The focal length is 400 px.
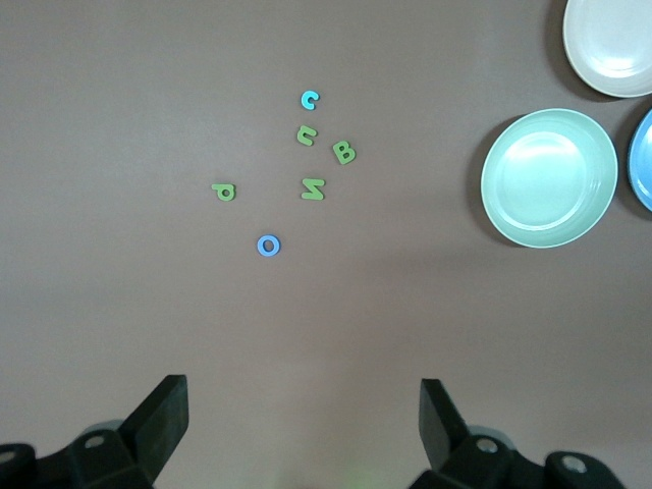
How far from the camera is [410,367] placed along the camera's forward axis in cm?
64.4

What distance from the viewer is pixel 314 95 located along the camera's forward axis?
55.4 centimetres

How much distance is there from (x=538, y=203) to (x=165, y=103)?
565 mm

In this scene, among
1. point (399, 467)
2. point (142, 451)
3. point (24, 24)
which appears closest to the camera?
point (142, 451)

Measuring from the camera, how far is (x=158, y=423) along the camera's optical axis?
0.125m

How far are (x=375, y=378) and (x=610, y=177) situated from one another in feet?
1.522

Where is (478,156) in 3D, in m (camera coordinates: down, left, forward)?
(-0.136, -0.219, 0.578)

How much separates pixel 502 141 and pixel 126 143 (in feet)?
1.772

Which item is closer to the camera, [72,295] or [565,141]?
[565,141]

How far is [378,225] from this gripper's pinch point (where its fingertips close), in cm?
45.2

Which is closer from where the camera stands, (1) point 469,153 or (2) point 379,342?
(1) point 469,153

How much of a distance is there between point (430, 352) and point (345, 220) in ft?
0.844

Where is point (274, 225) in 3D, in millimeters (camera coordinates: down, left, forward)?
(-35, 82, 596)

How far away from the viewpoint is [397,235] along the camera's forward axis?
0.601 m

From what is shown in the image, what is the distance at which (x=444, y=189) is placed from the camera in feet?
1.929

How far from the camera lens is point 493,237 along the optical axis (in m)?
0.603

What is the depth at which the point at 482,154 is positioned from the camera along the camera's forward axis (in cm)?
57.8

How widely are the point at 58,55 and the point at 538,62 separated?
0.672 m

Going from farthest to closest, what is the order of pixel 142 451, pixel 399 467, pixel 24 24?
pixel 399 467, pixel 24 24, pixel 142 451

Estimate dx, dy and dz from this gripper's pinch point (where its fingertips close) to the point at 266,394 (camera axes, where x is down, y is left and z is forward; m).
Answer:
(0.179, 0.093, 0.487)

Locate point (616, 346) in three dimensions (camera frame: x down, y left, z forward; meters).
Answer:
(0.161, -0.472, 0.642)

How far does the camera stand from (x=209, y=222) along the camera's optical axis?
593mm

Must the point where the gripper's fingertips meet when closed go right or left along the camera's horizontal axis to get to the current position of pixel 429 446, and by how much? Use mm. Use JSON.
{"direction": "right", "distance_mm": 45}

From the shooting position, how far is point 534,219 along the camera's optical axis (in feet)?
1.945

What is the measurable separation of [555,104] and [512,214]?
16.7 cm

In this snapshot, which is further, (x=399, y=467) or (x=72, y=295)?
(x=399, y=467)

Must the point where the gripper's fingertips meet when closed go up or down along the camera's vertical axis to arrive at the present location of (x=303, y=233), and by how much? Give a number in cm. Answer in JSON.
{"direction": "up", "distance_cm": 8.5}
